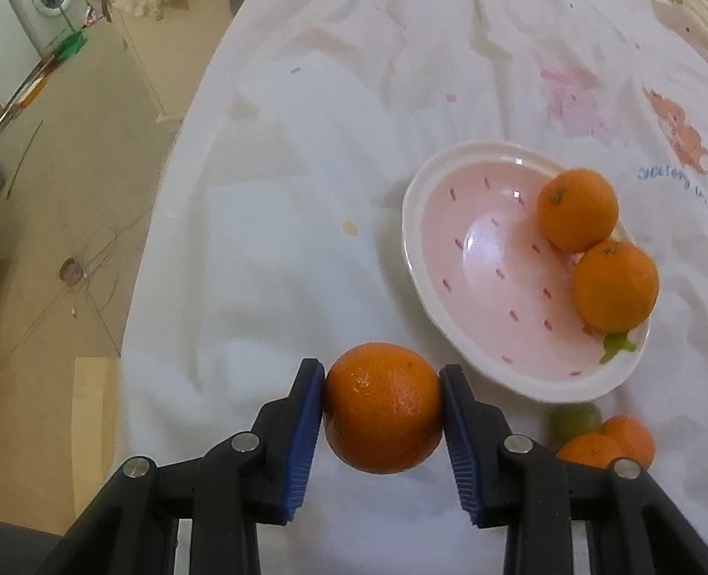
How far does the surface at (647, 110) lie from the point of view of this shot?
Estimated at 11.7 in.

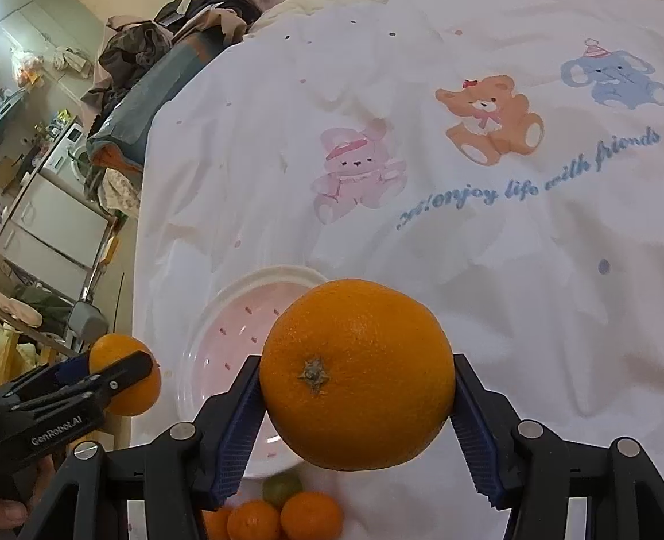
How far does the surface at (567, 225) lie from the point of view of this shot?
Estimated at 8.9 in.

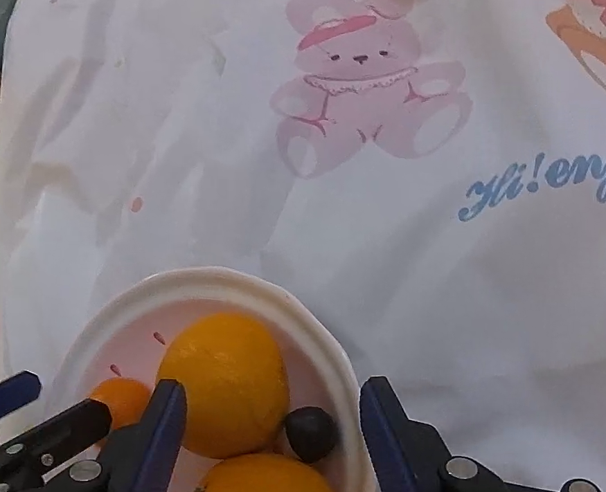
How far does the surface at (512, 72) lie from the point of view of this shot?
Estimated at 6.7 in.

